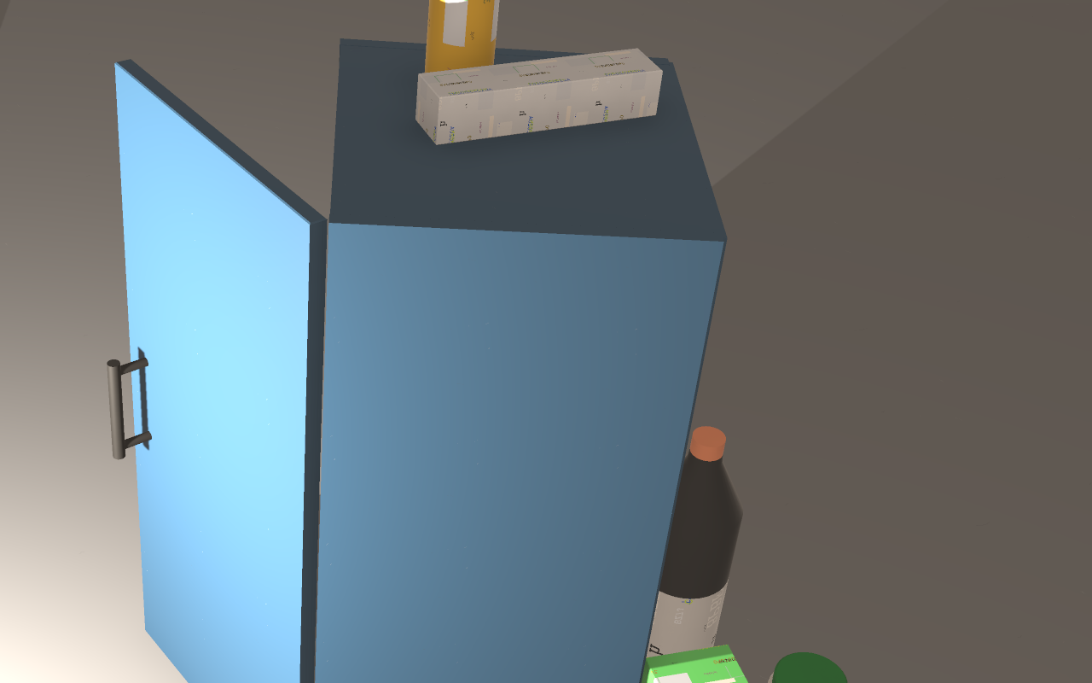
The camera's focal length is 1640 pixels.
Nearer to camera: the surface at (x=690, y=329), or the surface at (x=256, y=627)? The surface at (x=690, y=329)
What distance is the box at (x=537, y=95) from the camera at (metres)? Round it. 1.2 metres
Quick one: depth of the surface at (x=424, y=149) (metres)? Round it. 1.2 metres
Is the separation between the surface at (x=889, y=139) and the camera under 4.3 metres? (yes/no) Yes
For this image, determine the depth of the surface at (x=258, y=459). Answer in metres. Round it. 1.3 metres
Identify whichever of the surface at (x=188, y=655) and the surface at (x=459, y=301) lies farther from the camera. The surface at (x=188, y=655)
